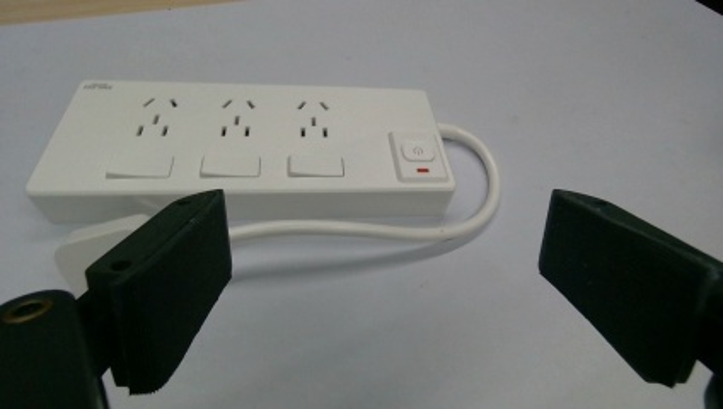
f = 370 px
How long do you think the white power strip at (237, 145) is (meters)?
That's around 0.210 m.
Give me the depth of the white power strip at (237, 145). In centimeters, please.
It's about 20.2 cm away.
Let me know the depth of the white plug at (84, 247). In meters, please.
0.146 m from the camera.
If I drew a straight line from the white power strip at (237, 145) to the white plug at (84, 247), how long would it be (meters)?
Around 0.086 m.
